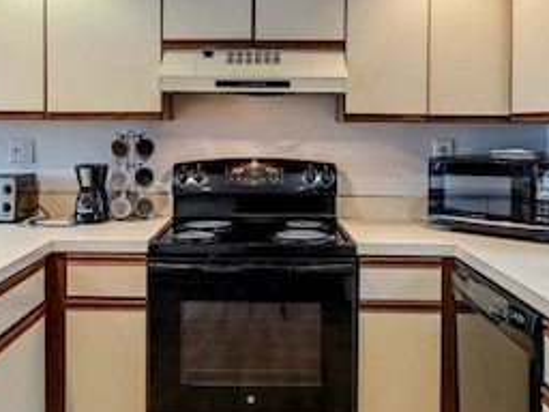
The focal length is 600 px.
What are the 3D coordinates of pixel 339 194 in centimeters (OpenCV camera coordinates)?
(30, -7, 282)

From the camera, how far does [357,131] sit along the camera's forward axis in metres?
2.78

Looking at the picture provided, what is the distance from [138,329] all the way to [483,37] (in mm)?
1785

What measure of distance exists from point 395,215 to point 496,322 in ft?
3.28

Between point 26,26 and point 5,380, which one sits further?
point 26,26

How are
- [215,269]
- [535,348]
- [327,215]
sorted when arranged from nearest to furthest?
[535,348], [215,269], [327,215]

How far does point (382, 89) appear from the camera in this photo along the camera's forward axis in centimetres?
246

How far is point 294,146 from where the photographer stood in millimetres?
2783

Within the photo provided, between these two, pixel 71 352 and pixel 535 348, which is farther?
pixel 71 352

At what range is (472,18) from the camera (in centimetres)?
242

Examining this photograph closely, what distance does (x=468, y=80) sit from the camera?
96.8 inches

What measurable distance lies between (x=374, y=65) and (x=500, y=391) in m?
1.29

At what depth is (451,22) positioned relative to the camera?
243 centimetres

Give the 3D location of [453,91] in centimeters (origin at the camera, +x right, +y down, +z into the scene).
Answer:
(74, -49, 247)

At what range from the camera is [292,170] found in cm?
270

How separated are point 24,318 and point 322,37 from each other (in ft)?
5.07

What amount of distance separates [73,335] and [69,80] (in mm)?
1028

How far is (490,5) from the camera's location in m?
2.41

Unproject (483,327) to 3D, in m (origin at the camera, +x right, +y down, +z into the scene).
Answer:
(0.65, 0.37, 1.97)

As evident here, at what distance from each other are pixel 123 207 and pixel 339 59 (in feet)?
3.77

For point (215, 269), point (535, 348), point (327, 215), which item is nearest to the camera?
point (535, 348)

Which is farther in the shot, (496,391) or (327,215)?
(327,215)

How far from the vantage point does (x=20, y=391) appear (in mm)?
2010
